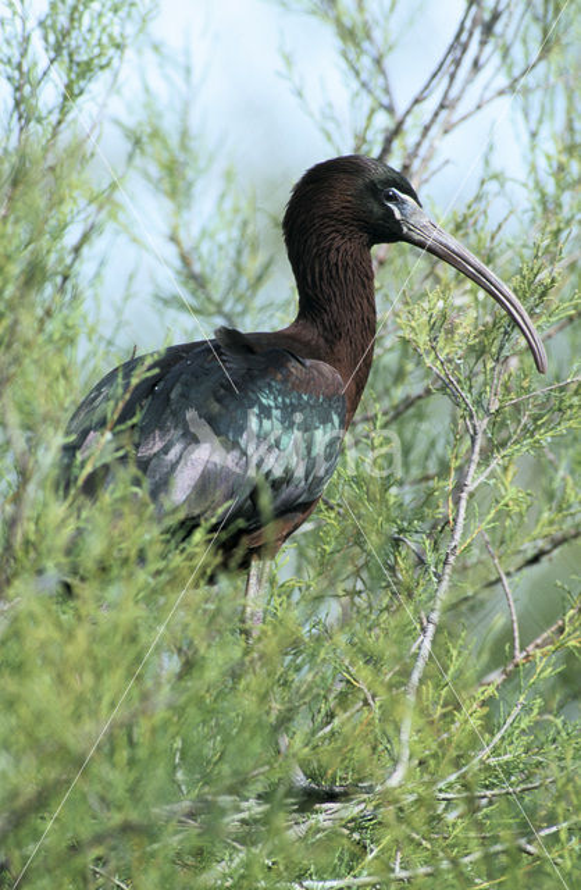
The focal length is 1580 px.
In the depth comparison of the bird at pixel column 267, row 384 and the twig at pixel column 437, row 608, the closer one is the twig.
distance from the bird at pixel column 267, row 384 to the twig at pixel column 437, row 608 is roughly 0.226 metres
